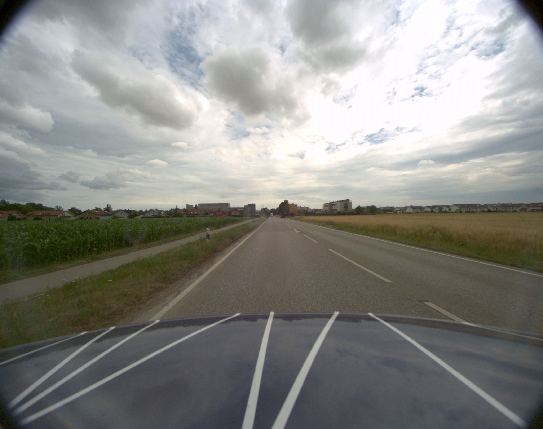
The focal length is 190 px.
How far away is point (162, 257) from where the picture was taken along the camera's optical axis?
309 inches

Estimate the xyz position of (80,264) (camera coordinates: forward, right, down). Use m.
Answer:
(7.75, -7.83, 1.92)

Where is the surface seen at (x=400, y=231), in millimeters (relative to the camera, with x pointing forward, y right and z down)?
(12236, 8200, 945)

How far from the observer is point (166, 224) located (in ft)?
56.8

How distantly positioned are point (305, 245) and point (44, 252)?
36.0ft

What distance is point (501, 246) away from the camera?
706cm

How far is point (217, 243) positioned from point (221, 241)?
953 mm

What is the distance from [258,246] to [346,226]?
1323cm

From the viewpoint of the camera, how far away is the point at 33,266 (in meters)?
7.16

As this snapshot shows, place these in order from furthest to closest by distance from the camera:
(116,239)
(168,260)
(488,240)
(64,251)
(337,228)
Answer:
(337,228)
(116,239)
(64,251)
(488,240)
(168,260)

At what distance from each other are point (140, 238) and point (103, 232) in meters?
2.23

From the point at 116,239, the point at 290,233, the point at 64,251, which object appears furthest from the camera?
the point at 290,233

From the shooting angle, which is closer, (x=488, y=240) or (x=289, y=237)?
(x=488, y=240)

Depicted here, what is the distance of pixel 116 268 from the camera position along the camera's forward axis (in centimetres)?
706

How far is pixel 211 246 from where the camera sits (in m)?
8.72

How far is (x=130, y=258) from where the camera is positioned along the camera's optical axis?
8.88 m

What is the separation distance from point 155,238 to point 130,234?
252cm

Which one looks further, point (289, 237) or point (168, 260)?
point (289, 237)

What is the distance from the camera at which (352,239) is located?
41.4 feet

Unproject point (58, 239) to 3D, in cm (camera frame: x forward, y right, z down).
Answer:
(874, -981, 104)

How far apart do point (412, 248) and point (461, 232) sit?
259 cm

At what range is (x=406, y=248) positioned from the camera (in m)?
9.19

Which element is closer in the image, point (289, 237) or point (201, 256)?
point (201, 256)
